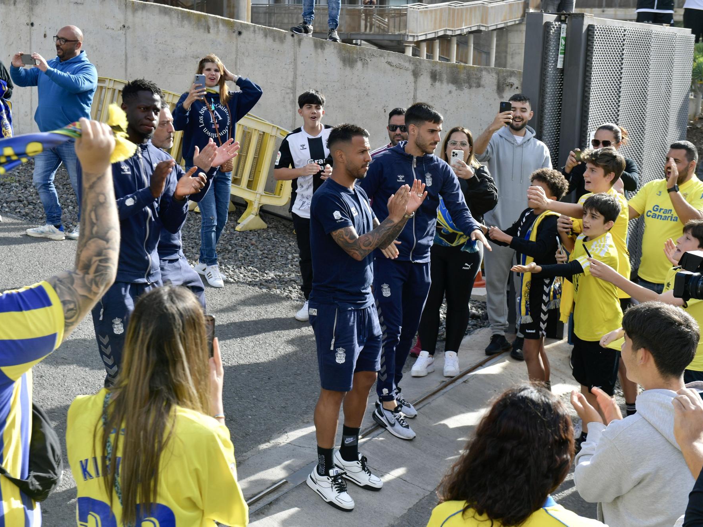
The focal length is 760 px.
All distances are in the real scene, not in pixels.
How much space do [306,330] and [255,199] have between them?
3277 mm

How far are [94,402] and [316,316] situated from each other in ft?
7.13

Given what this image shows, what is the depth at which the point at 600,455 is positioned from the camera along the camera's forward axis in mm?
2792

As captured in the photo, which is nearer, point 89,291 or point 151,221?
point 89,291

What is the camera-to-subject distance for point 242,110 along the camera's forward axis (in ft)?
25.4

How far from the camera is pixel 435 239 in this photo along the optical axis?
6.25 meters

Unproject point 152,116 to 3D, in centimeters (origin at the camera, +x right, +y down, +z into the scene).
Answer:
(-115, -85, 441)

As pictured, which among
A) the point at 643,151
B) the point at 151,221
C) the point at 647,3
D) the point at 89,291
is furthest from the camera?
the point at 647,3

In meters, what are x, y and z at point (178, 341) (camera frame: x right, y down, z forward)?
(-0.52, 0.24, 2.31)

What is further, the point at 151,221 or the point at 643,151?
the point at 643,151

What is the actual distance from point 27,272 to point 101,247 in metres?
5.58

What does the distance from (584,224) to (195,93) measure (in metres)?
3.60

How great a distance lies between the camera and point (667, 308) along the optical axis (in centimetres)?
299

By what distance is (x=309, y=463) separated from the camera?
15.8ft

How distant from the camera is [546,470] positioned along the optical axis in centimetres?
219

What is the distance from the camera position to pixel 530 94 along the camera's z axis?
7.30 metres

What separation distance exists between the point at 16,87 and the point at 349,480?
28.6 ft

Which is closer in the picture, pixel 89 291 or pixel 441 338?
pixel 89 291

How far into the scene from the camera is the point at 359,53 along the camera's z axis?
1039 cm

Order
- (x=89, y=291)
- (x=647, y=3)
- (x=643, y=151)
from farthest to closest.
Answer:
(x=647, y=3) → (x=643, y=151) → (x=89, y=291)

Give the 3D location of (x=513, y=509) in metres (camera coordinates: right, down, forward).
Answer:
(0.46, 0.69, 2.15)

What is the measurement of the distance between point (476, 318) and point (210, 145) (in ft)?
13.9

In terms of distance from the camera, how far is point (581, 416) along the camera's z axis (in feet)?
9.32
